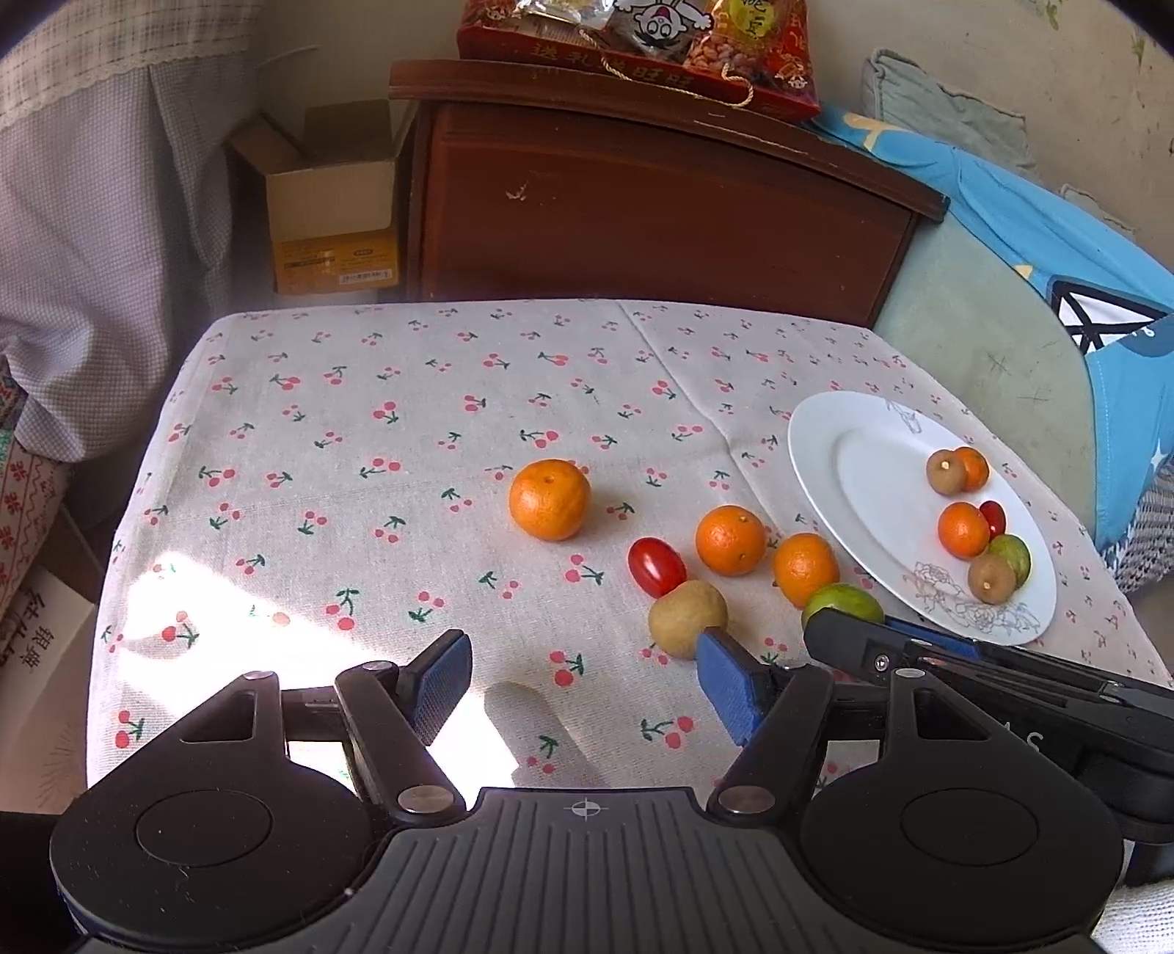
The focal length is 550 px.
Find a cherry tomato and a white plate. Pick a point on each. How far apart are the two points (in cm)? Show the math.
Cherry tomato: at (658, 568), depth ≈ 20.5 cm
White plate: at (862, 452), depth ≈ 30.8 cm
Difference across the image ≈ 15.4 cm
Depth difference = 30.8 - 20.5 = 10.3 cm
Straight-line distance = sqrt(difference across the image^2 + depth difference^2) = sqrt(15.4^2 + 10.3^2) = 18.5 cm
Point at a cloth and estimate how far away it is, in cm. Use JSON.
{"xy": [315, 518], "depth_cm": 20.3}
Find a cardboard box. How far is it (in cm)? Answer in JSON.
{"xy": [328, 183], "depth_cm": 39.0}
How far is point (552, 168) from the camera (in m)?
0.329
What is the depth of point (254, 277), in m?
0.430
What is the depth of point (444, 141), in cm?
29.9
